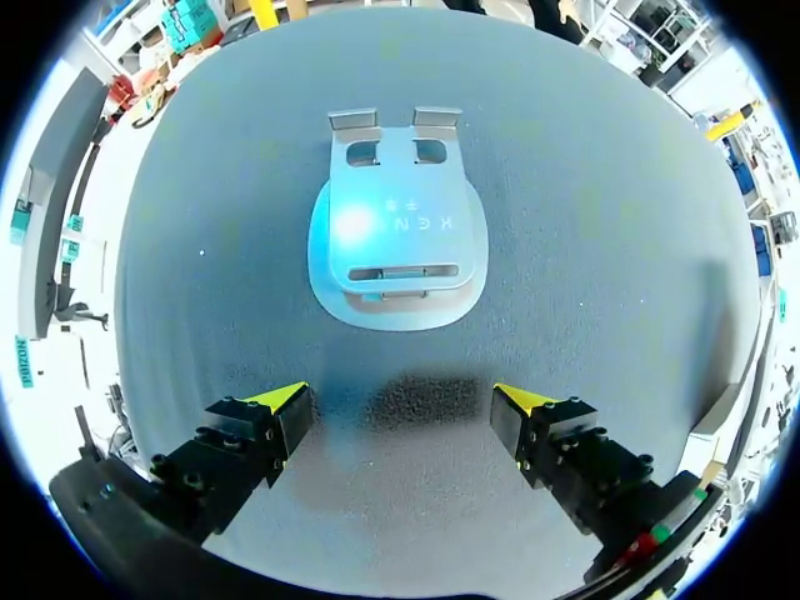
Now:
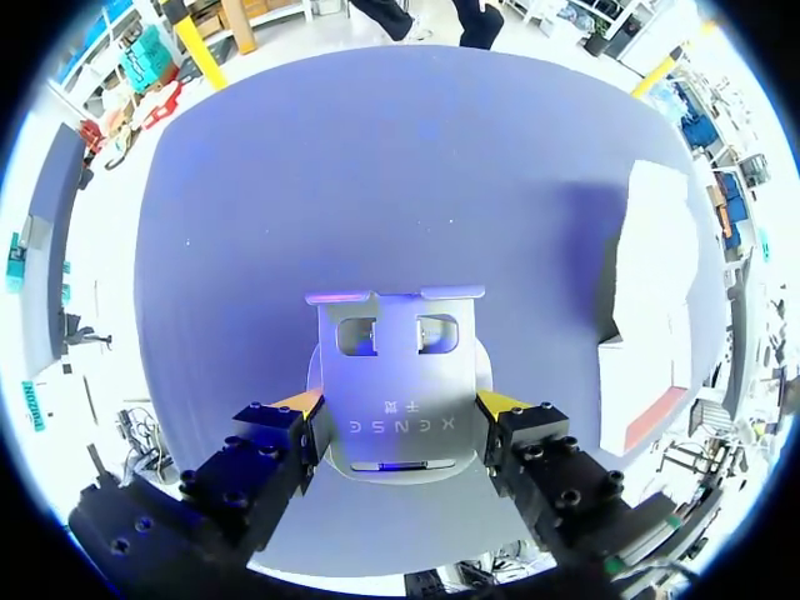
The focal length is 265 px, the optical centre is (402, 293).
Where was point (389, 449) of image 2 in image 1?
moved
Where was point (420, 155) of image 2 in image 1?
[614, 195]
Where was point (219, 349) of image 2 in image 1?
hidden
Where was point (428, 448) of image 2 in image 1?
moved
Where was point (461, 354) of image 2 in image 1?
moved
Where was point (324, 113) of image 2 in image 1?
[479, 80]
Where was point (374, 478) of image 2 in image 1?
moved
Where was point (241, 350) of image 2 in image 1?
[312, 474]
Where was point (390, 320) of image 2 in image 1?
moved
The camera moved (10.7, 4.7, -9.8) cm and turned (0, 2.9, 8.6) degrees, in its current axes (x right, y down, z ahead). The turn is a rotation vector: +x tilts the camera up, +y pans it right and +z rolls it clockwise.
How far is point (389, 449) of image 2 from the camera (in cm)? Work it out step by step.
In image 1: it moved, so can't triangulate
Depth by eye ≈ 9.4 cm
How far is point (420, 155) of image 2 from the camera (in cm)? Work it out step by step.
In image 1: (614, 195)
Lens distortion: too large to triangulate
Depth by eye ≈ 23.0 cm
